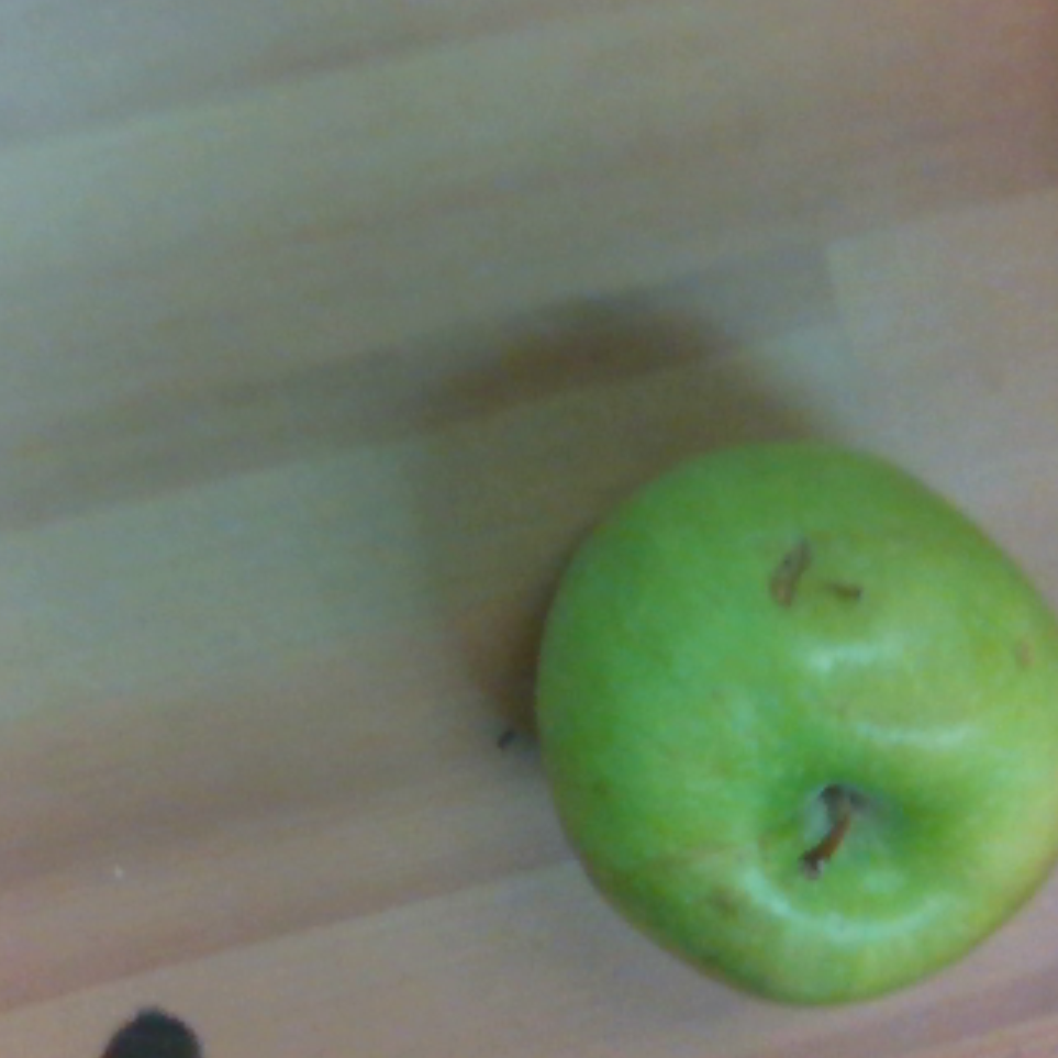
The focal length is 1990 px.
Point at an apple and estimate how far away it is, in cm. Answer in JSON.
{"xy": [815, 713], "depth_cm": 23.4}
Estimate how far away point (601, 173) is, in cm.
28.2
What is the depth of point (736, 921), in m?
0.238
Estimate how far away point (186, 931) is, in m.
0.292
